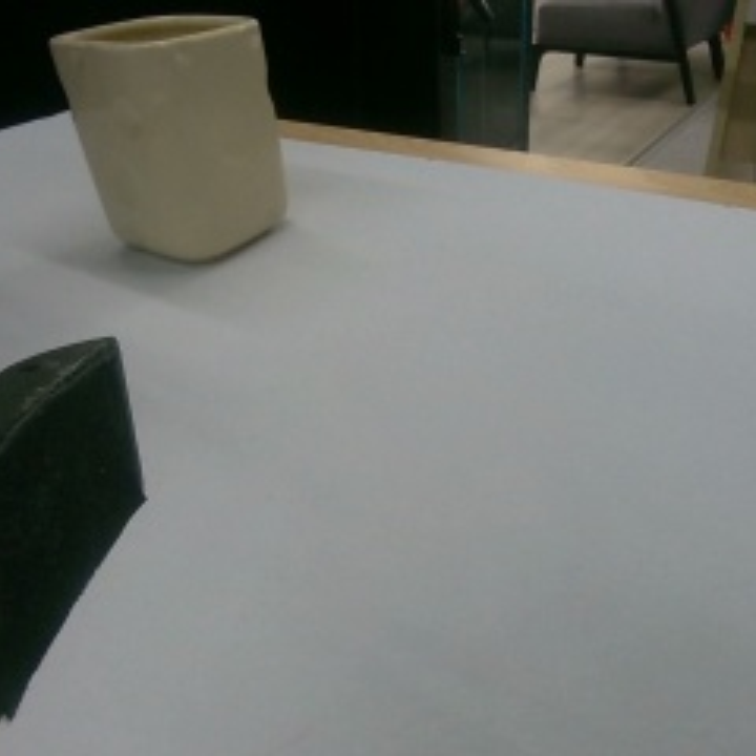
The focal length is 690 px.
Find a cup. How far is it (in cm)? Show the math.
Position in the image: (177, 133)
Edge pixels: (87, 156), (276, 119)
Size in the image = √((276 - 87)² + (156 - 119)²) = 193 px
Real size ≈ 9.7 cm
Depth = focal length × real size / size in the image = 690 × 9.7 / 193 = 34.7 cm
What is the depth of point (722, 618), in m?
0.174
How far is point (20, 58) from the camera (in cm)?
101.1
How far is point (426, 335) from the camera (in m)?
0.295
